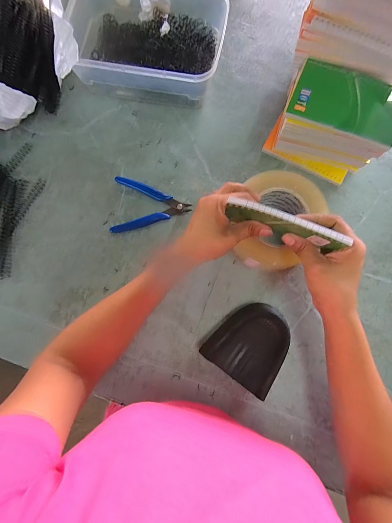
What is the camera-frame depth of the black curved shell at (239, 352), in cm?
34.4
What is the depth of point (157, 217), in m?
0.382
